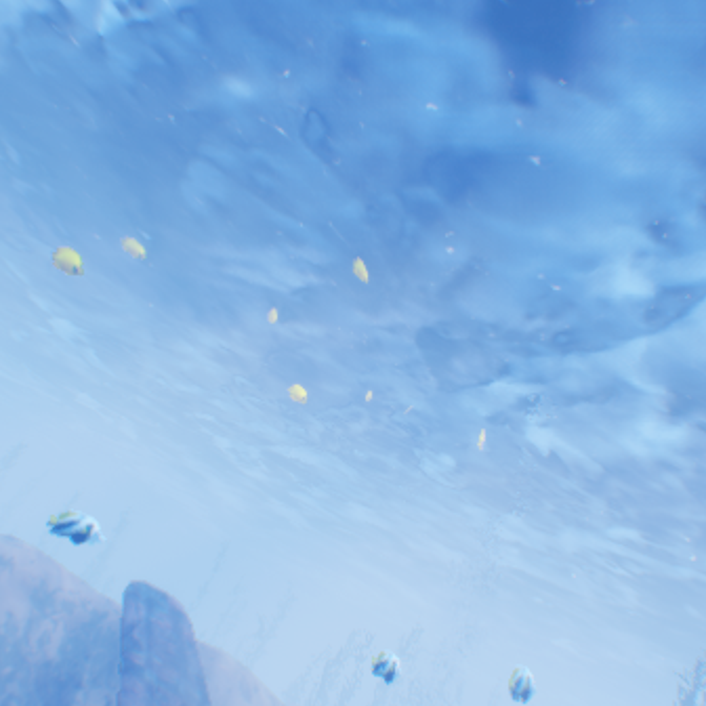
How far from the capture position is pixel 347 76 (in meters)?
12.1

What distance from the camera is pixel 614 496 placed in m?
21.6

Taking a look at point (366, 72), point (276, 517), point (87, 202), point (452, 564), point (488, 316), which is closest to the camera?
point (366, 72)

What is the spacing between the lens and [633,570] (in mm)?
26619

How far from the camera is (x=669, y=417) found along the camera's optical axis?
16338 millimetres

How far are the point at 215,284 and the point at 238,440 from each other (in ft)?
57.6

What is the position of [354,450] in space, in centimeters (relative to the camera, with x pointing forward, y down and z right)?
(2982, 443, 7)

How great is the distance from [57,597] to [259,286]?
33.8 feet

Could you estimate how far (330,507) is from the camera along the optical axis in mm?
41688

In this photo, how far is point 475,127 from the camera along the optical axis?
11.7 meters

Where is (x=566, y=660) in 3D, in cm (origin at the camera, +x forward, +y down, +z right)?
(5036, 2387, 1651)

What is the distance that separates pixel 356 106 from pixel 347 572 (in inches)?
2185

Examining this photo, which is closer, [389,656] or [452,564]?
[389,656]

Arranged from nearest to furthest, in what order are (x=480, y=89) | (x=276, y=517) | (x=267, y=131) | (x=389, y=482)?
(x=480, y=89) < (x=267, y=131) < (x=389, y=482) < (x=276, y=517)

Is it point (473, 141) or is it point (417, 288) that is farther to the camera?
point (417, 288)

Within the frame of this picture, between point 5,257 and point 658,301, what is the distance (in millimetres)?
26177

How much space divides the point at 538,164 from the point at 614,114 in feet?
5.45

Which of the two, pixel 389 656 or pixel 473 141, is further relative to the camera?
pixel 473 141

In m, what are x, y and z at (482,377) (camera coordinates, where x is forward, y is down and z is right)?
(18.91, 0.73, 3.65)

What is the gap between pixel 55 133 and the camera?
60.2 ft

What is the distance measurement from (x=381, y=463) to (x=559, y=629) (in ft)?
70.5

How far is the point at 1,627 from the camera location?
12436 mm

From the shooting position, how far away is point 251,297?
2134 centimetres
